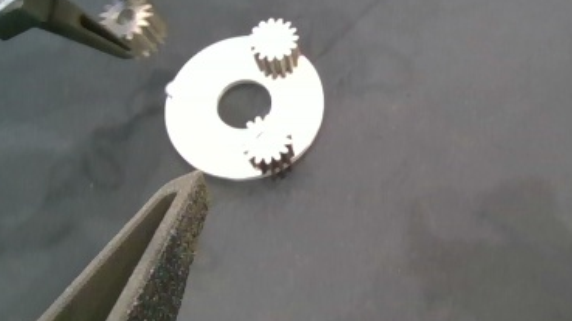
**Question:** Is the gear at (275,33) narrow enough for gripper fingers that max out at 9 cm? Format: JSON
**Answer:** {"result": true}

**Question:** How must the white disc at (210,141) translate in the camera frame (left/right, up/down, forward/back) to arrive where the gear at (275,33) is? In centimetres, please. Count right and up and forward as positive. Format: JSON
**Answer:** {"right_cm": 5.6, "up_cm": 9.2, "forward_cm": -0.3}

